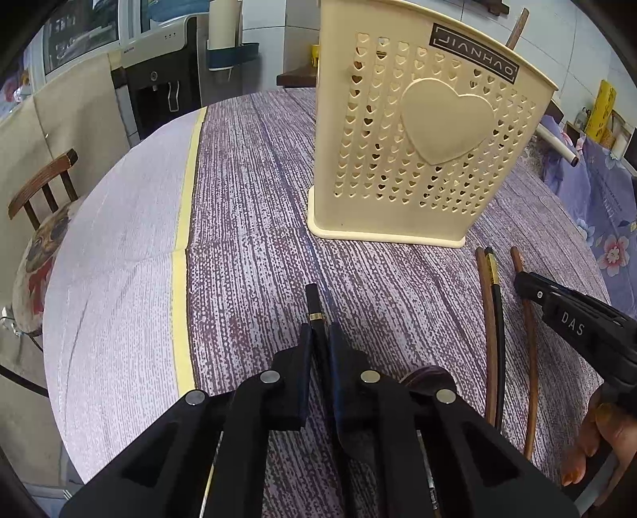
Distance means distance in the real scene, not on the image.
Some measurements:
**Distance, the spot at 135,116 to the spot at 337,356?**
It comes to 97.4 centimetres.

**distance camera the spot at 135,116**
The spot at 135,116 sits about 54.8 centimetres away.

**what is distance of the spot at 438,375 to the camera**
It's about 10.9 centimetres away.

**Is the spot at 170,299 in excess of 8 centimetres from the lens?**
yes

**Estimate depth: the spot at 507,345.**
That's 13.0 centimetres.

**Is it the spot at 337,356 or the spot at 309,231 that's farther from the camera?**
The spot at 309,231 is further away.

